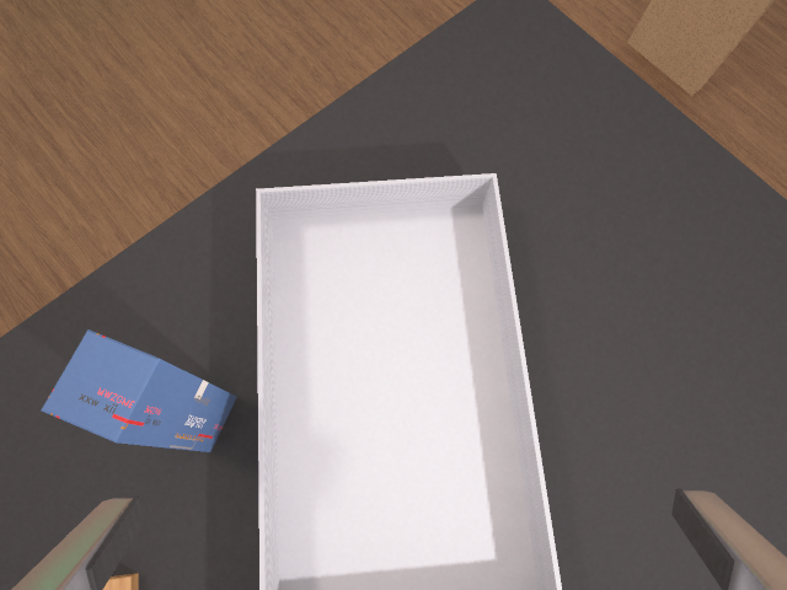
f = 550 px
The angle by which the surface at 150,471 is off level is 0 deg.
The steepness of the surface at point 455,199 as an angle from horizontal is 90 deg.
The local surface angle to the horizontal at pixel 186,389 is 90 deg.
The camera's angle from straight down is 18 deg.
